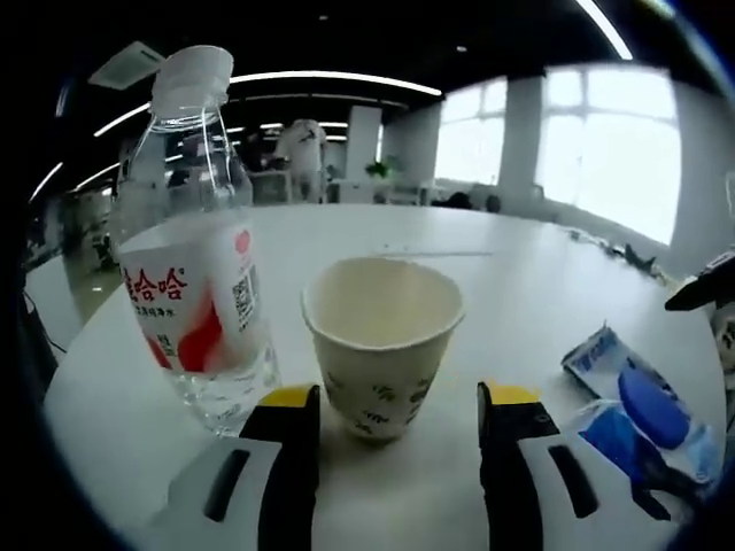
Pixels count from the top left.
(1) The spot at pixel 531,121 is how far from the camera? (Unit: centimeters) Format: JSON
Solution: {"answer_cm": 207}
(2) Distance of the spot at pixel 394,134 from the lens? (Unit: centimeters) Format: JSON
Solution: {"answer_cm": 506}
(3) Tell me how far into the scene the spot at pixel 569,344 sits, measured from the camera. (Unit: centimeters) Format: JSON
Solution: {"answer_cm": 20}
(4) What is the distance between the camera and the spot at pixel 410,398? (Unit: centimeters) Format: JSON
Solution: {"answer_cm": 9}
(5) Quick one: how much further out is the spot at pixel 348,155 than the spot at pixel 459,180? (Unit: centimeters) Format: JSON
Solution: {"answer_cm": 127}
